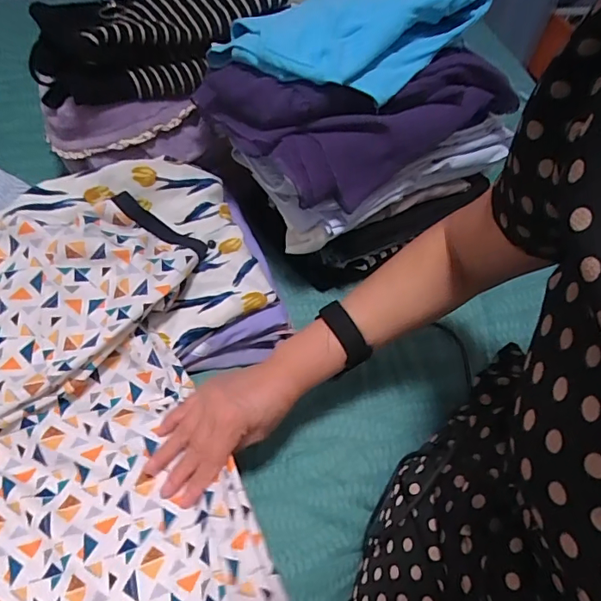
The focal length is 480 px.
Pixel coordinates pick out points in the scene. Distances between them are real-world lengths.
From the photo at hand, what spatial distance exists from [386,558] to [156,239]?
15.34 inches

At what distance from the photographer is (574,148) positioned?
0.24 metres

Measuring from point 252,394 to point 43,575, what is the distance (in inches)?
8.99

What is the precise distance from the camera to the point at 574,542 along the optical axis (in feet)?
0.76

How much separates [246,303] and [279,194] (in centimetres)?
12.8

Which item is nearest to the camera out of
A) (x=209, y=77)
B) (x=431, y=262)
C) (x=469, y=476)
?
(x=469, y=476)

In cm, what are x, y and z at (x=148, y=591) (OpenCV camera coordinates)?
(-12.1, 23.2, 37.8)

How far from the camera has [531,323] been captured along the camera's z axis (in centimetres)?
62.9

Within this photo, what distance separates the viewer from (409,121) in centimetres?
52.0

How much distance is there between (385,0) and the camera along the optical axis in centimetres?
54.9

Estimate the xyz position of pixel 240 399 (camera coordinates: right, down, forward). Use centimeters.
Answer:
(-5.3, 8.7, 42.3)

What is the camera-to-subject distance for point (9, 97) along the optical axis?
2.806 ft

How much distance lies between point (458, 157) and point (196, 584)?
54.0cm

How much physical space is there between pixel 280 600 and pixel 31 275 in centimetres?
38.0

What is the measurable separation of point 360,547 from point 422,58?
0.52 metres

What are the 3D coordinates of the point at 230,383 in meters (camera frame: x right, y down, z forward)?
(-0.063, 0.074, 0.427)

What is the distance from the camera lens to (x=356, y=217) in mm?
548

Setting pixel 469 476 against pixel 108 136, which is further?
pixel 108 136

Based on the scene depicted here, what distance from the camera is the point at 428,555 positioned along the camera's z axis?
0.40m

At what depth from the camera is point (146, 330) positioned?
0.51 metres

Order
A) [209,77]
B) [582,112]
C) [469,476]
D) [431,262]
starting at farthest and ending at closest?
[209,77] → [431,262] → [469,476] → [582,112]

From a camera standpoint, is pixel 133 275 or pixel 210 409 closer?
pixel 210 409

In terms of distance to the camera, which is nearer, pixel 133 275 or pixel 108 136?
pixel 133 275
